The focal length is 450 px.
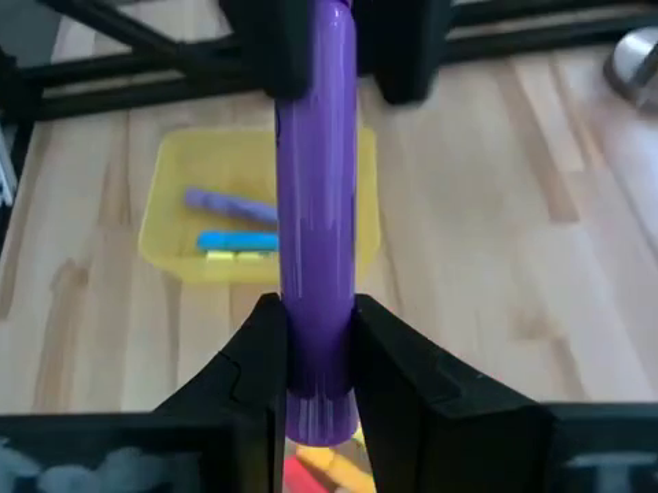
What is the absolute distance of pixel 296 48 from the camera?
7.7cm

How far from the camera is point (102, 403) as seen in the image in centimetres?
34.3

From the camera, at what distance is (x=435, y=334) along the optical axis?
1.193ft

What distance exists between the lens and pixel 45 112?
474 mm

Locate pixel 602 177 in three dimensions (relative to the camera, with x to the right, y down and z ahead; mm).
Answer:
(243, -62, 424)

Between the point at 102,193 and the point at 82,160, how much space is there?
0.178 ft

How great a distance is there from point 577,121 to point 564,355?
0.23 meters

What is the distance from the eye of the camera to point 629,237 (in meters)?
0.40

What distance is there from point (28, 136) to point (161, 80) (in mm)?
165

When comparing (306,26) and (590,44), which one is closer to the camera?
(306,26)

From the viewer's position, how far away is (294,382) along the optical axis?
9.7 centimetres

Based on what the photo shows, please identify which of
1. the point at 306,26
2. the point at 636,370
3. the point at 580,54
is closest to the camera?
the point at 306,26

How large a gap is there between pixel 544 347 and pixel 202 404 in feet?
1.16

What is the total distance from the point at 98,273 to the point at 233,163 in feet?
0.54

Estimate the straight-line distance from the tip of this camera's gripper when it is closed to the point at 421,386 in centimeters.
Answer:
4.6

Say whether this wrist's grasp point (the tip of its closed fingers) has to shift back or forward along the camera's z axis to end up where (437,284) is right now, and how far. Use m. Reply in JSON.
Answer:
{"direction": "forward", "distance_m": 0.273}

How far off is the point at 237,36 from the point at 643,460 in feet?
0.28

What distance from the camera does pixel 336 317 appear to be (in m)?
0.09

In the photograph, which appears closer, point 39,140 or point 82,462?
point 82,462

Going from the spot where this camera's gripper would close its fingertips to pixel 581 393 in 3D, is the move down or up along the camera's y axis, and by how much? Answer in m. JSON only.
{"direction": "down", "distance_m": 0.089}

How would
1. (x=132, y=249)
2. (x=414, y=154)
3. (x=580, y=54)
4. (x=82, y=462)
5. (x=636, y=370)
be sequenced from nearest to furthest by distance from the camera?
1. (x=82, y=462)
2. (x=636, y=370)
3. (x=132, y=249)
4. (x=414, y=154)
5. (x=580, y=54)

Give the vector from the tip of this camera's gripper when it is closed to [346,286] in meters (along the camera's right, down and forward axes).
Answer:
(0.004, -0.009, -0.015)

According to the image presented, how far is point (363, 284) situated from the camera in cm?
38.4

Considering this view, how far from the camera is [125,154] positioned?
0.46 meters

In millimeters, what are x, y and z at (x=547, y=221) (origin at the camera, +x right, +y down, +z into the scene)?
(188, -22, 406)

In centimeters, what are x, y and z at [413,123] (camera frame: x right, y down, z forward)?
(8.3, -12.3, 45.9)
